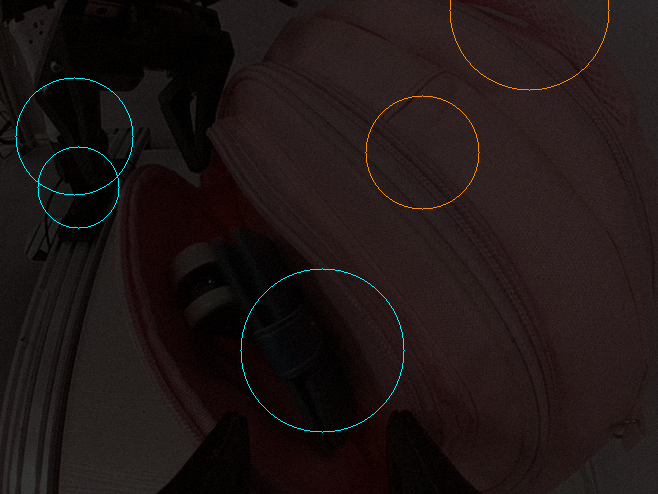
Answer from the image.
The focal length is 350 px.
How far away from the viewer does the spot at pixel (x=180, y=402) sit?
101 mm

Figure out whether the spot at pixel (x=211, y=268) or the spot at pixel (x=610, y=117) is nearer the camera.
the spot at pixel (x=610, y=117)

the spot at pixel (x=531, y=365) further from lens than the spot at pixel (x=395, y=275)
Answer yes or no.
no

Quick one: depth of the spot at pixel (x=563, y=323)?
91 mm

